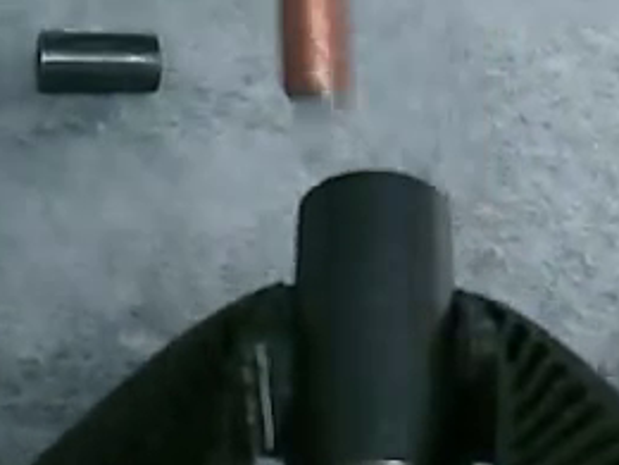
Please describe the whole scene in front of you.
The view looks onto a mottled grey surface, with black gripper fingers reaching in from the bottom and a dark cylinder between them. A copper-coloured rod comes in from the top edge, and a small shiny dark cylinder lies on its side at the upper left. The image is somewhat blurry.
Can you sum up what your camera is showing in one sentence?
I see a dark cylinder between black gripper fingers, with a copper-coloured rod and a small shiny dark cylinder on a mottled grey surface beyond it.
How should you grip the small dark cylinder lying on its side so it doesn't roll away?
Close evenly across its curved sides.
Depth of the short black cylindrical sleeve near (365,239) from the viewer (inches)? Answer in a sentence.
Along the camera's viewing axis, the short black cylindrical sleeve near (365,239) is 5.1 in out.
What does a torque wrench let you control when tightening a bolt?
How much turning force is applied.
